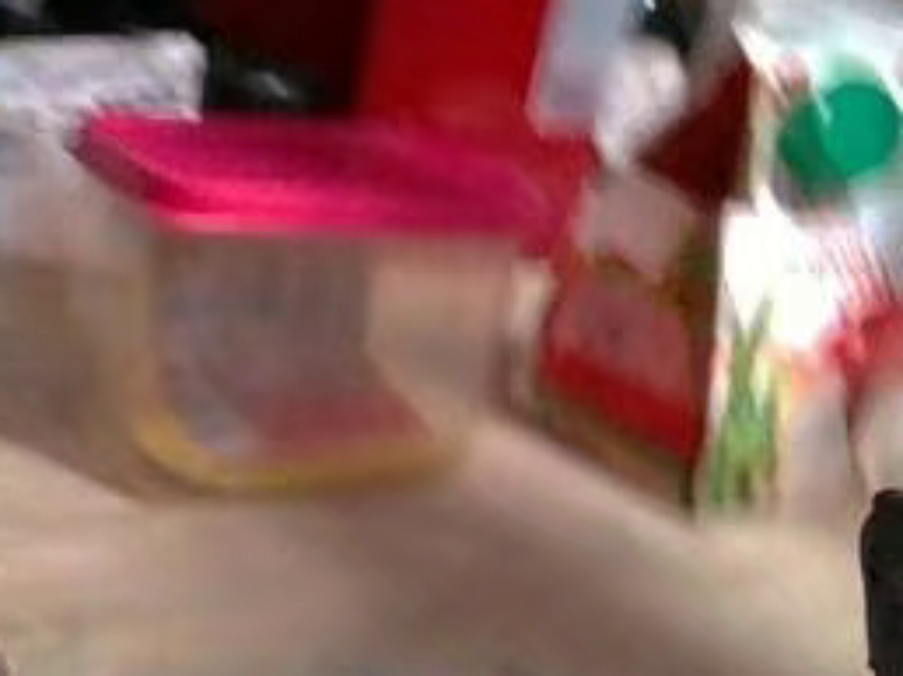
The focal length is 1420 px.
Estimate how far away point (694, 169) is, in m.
0.31
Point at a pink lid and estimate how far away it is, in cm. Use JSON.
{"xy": [229, 173], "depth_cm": 26.3}
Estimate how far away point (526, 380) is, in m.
0.36
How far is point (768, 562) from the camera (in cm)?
30.0
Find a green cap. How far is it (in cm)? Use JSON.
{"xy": [841, 131], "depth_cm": 30.6}
